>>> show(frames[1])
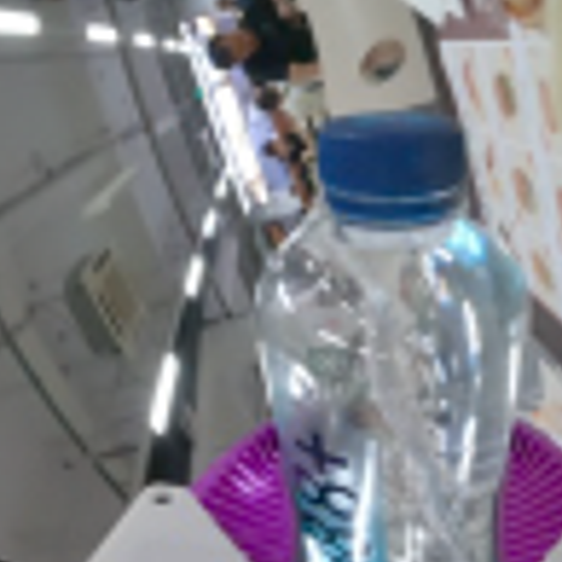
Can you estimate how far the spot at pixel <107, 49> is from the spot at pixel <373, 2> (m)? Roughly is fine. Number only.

7.1

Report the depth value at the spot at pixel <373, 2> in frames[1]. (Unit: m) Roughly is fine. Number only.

0.6

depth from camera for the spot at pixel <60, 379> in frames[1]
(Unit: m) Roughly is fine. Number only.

4.3

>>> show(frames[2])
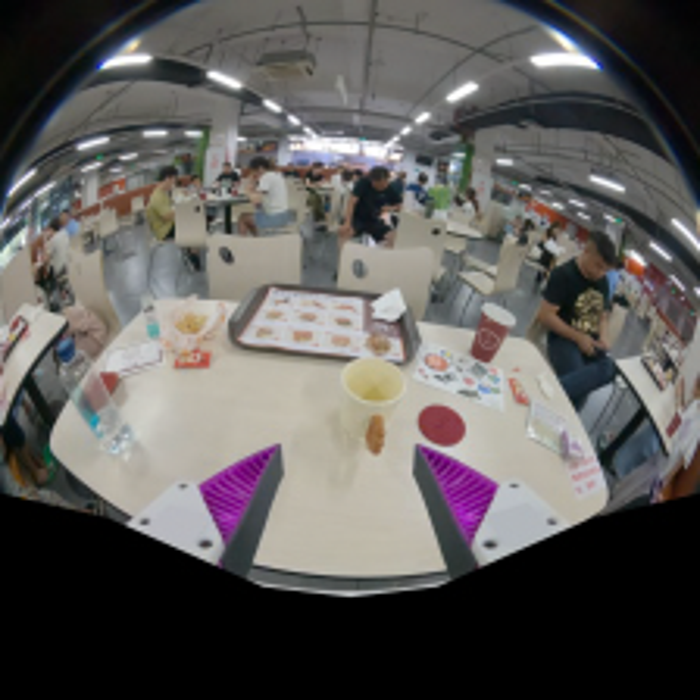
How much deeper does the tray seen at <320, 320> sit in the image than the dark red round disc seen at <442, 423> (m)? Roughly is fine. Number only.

0.2

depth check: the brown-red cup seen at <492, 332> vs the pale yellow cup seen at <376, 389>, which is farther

brown-red cup

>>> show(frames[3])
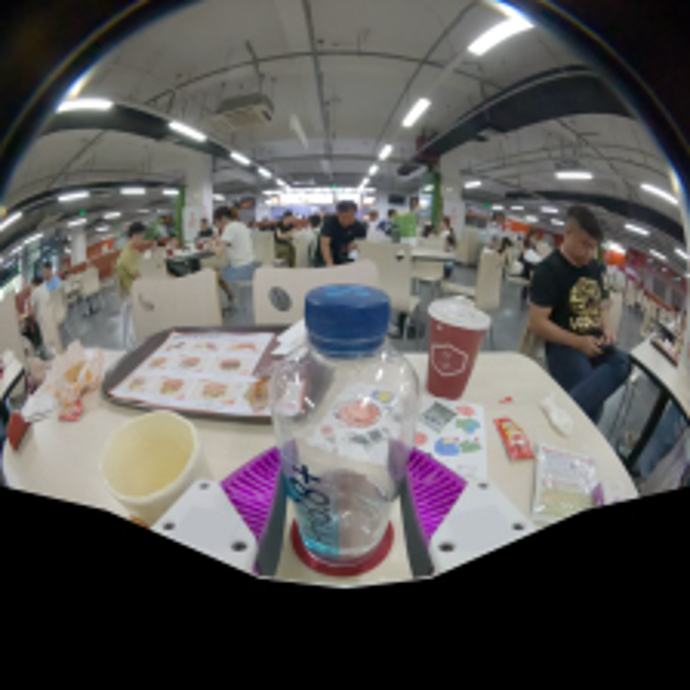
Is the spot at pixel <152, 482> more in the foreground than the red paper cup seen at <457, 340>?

Yes.

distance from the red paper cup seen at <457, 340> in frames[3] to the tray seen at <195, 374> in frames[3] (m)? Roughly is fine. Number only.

0.4

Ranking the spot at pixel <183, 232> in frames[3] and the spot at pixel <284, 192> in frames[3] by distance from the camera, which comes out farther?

spot at pixel <284, 192> in frames[3]

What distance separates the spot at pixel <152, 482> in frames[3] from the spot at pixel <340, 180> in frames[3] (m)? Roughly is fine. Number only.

8.1

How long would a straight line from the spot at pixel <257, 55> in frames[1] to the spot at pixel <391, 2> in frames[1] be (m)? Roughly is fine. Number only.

2.0

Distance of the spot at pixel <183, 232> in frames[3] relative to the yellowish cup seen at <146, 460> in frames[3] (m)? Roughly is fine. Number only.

7.6

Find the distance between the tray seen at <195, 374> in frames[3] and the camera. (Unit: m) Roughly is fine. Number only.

0.4

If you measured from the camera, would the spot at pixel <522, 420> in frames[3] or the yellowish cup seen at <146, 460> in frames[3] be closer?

yellowish cup seen at <146, 460> in frames[3]

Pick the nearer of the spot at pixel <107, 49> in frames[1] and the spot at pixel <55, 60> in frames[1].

spot at pixel <55, 60> in frames[1]

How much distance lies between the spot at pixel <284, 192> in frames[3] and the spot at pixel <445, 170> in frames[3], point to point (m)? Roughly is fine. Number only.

4.5

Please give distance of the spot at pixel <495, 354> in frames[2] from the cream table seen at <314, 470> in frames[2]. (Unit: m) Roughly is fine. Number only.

0.5

